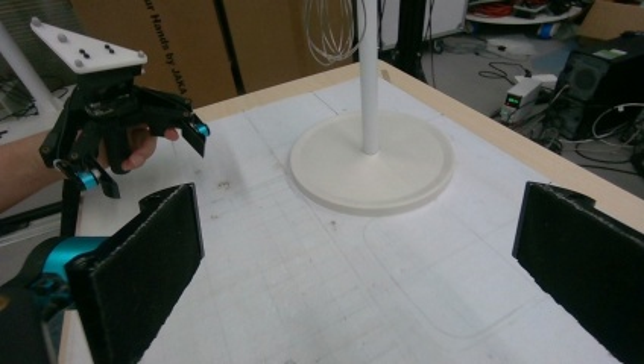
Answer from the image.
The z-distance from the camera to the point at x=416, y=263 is 12 inches.
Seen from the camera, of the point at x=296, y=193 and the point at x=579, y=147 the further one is the point at x=579, y=147.
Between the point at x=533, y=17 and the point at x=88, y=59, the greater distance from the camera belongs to the point at x=533, y=17.
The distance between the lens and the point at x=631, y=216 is 12 inches.
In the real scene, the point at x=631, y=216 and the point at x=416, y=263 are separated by 8 inches, point to point.
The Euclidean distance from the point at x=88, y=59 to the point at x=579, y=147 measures 69 inches.
